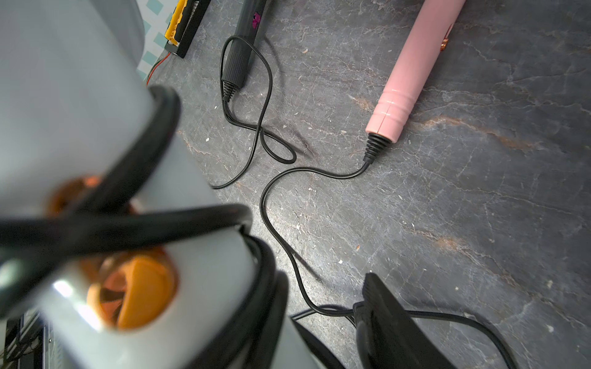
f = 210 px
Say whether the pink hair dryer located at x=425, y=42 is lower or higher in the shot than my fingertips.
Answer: In the shot, the pink hair dryer located at x=425, y=42 appears higher than the fingertips.
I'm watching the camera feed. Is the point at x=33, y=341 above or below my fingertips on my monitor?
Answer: The point at x=33, y=341 appears below the fingertips in the image.
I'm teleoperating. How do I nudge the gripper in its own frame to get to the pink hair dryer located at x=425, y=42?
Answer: The end effector reaches the pink hair dryer with its fingertips after moving 12.8 cm right, 10.8 cm up and 17.0 cm forward.
